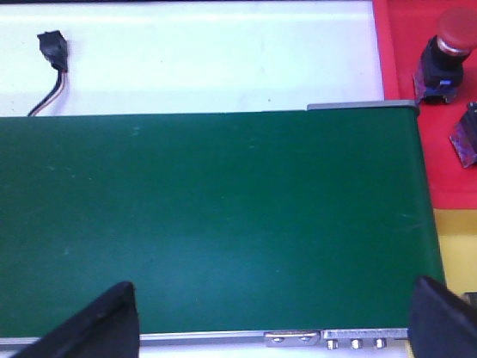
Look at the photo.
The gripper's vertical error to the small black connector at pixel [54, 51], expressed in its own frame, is 6 cm up.
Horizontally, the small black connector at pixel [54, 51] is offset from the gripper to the left.
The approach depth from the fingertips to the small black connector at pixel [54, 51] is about 31 cm.
